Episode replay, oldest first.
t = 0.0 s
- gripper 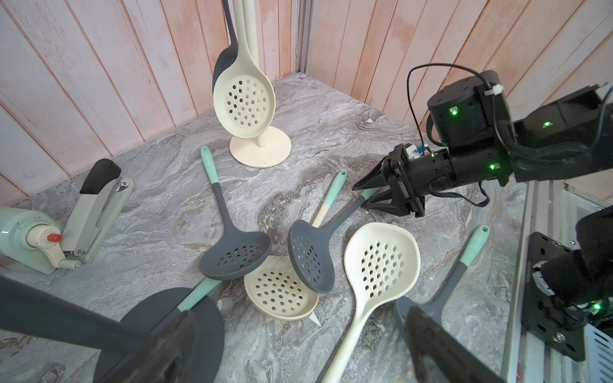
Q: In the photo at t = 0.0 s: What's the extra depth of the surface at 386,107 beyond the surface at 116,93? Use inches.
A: 10.4 in
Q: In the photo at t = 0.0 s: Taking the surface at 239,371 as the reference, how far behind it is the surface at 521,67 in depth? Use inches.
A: 8.1 in
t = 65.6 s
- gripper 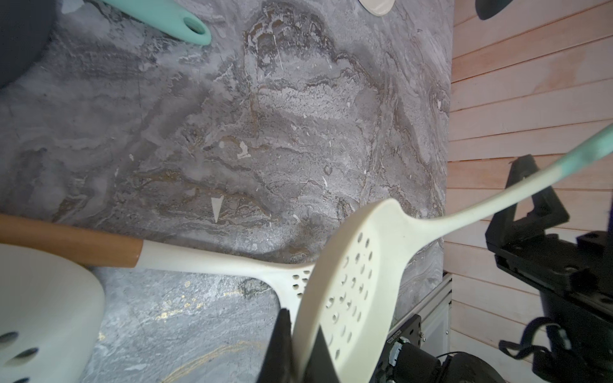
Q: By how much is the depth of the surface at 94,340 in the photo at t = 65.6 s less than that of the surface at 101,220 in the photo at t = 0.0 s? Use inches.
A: 8.4 in
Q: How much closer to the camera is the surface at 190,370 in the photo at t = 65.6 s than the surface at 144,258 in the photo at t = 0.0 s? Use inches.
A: 6.2 in
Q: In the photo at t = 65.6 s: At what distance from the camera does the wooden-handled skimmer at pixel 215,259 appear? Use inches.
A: 6.3 in
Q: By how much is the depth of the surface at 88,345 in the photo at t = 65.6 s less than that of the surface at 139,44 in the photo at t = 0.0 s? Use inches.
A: 11.2 in
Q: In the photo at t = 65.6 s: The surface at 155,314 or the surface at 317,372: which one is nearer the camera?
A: the surface at 317,372
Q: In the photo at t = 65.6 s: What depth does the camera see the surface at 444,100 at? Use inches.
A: 18.6 in
